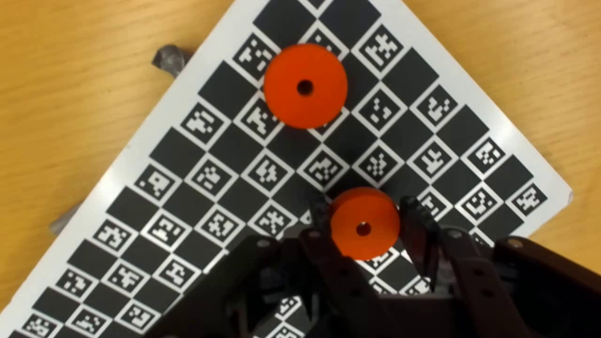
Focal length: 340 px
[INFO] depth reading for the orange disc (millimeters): 148
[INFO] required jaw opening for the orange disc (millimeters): 36
